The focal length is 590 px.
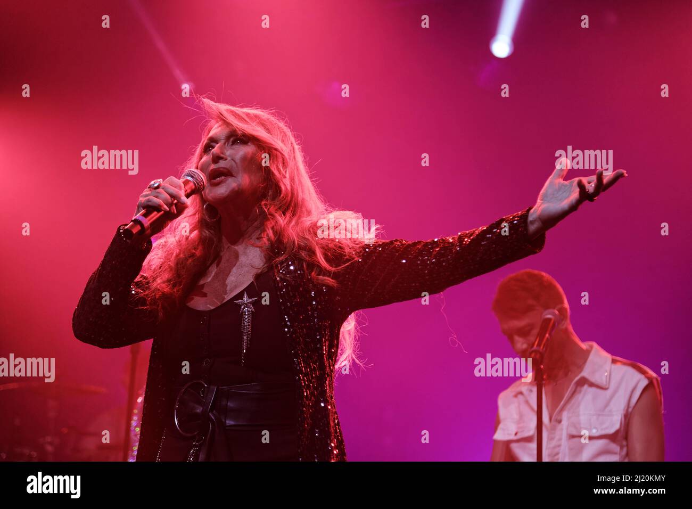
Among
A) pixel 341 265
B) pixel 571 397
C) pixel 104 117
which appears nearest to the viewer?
pixel 341 265

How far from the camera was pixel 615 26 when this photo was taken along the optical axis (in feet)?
7.48

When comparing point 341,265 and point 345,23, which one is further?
point 345,23

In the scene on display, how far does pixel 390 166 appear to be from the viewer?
226 centimetres

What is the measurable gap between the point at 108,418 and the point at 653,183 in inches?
97.0

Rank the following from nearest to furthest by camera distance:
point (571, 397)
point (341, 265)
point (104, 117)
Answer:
point (341, 265), point (571, 397), point (104, 117)

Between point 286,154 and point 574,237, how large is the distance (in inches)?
43.9

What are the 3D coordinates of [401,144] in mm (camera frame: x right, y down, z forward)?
(213, -421, 2268)

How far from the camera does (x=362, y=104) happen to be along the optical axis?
2.29m

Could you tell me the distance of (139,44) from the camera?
238 cm

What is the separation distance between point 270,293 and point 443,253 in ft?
1.44

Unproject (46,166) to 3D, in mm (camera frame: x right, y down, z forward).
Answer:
(-1238, -361, 2445)

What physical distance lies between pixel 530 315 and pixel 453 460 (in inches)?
22.9

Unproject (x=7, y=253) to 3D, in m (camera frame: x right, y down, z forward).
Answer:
(-1.38, -0.01, 2.41)

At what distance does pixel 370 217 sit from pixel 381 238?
9 centimetres

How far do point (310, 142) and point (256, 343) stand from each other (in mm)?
1051

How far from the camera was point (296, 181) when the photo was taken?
1799 mm

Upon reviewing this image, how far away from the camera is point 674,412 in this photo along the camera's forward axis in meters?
2.10

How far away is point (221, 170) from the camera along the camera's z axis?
1667 millimetres

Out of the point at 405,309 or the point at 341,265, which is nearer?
the point at 341,265

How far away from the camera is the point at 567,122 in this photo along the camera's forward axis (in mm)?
2213

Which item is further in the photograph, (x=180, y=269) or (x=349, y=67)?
(x=349, y=67)

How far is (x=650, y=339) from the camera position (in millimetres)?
2129
